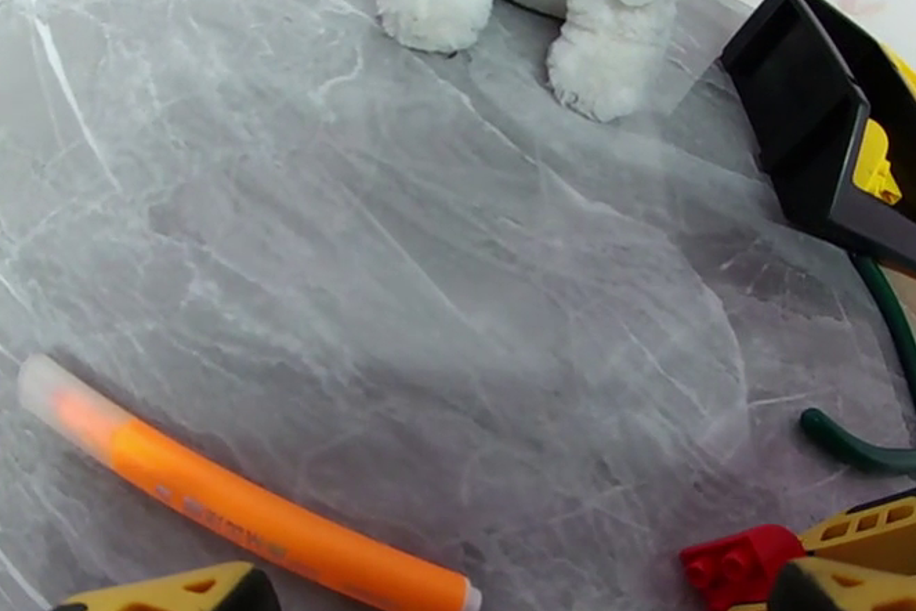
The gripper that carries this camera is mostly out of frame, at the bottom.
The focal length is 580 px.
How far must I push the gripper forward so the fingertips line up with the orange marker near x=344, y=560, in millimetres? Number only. 24
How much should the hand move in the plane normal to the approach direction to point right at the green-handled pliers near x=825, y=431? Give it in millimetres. right by 122 and down by 56
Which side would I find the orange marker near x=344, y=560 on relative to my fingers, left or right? left
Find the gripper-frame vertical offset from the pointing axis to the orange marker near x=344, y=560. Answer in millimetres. down by 21
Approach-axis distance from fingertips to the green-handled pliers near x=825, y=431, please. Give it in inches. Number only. 4
